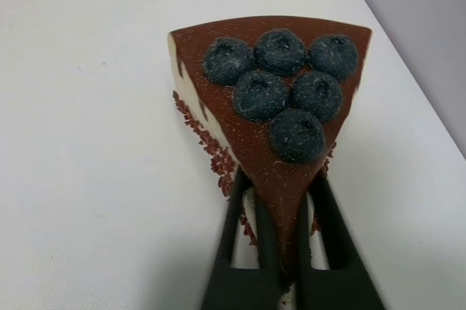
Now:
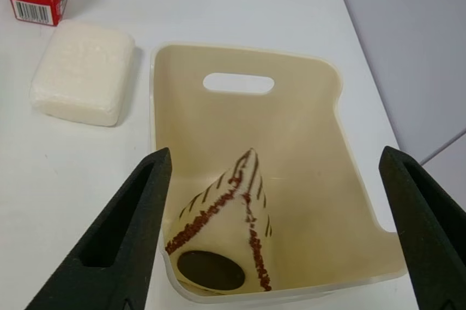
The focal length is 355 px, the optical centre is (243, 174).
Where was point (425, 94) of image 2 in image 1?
out of view
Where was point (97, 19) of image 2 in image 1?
out of view
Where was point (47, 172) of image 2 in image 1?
out of view
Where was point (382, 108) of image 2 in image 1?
out of view
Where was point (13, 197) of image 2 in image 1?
out of view
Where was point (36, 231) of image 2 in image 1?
out of view
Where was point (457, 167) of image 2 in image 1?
out of view
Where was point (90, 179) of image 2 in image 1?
out of view
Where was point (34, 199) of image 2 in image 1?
out of view
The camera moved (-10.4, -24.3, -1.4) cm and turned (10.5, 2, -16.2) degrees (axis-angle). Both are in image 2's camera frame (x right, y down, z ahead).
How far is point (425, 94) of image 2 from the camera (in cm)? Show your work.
Match in image 1: out of view, so can't triangulate
Depth by eye ≈ 33.1 cm
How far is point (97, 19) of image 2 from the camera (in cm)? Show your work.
Match in image 1: out of view, so can't triangulate
Depth by eye ≈ 32.9 cm
